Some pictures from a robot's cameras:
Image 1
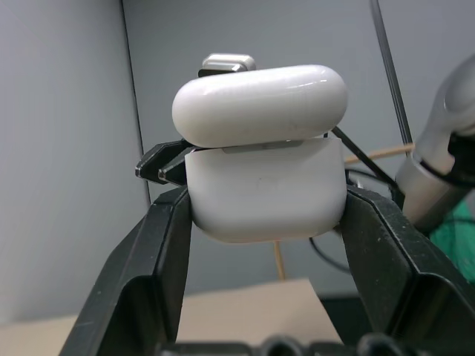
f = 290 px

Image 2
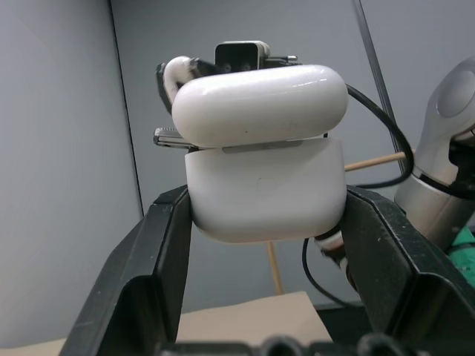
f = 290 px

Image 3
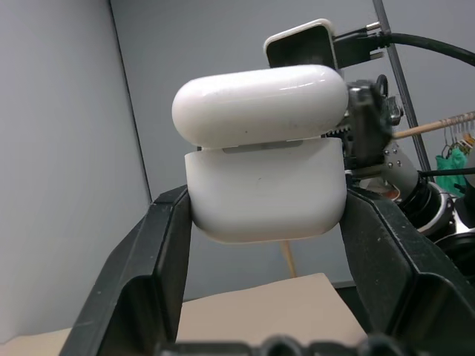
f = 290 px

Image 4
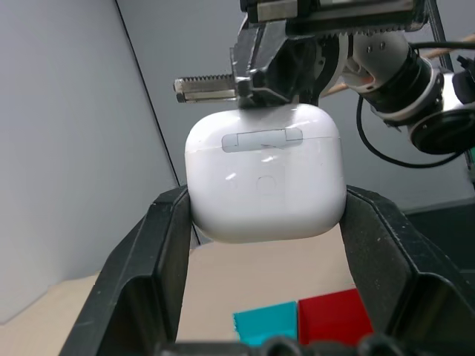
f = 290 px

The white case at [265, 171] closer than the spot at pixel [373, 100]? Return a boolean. True
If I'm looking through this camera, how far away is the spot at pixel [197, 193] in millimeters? 92 millimetres.
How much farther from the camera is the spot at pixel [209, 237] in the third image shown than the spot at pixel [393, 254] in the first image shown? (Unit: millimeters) 27 millimetres.
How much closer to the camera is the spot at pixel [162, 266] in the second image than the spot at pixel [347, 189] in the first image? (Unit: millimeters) 32 millimetres.
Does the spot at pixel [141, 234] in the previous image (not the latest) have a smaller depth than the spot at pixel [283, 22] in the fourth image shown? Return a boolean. True
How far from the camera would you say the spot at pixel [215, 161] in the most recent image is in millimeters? 90 millimetres.
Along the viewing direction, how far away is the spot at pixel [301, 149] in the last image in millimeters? 89 millimetres.
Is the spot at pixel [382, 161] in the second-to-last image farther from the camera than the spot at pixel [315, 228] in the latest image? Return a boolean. True
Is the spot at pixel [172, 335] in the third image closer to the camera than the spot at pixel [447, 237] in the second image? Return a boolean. True
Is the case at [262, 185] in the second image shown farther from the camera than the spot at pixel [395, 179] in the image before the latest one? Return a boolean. False
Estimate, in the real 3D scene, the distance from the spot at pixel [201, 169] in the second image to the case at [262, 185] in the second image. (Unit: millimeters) 19 millimetres.
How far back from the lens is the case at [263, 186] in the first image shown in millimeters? 89 millimetres.
